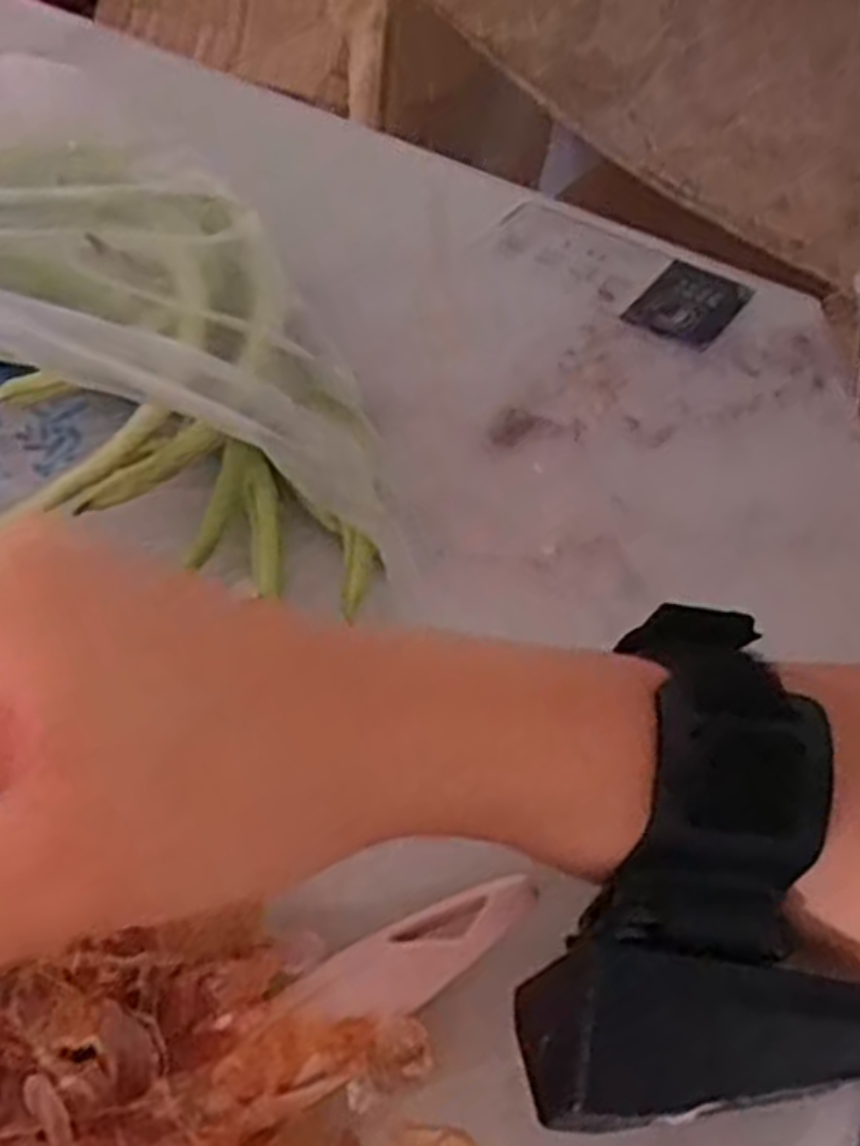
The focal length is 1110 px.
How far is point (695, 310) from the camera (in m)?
0.435
